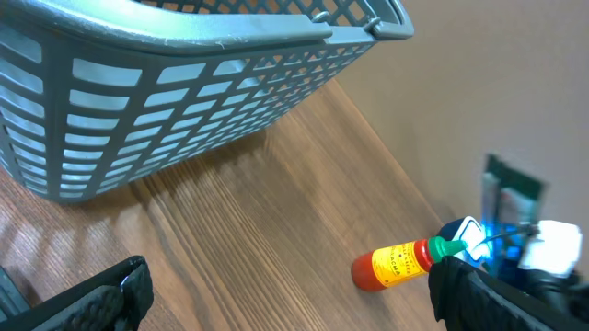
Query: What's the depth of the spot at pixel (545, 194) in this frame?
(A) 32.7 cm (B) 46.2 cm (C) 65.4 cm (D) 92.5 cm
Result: (C) 65.4 cm
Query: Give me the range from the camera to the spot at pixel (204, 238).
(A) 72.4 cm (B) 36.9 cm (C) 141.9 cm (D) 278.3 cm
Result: (B) 36.9 cm
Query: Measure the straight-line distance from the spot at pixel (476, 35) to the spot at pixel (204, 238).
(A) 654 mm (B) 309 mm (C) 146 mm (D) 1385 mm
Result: (A) 654 mm
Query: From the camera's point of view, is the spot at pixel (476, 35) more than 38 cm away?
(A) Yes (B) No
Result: (A) Yes
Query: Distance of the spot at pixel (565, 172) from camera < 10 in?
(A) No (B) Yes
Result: (A) No
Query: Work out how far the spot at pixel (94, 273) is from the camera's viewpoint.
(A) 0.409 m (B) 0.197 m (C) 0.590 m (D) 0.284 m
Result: (D) 0.284 m
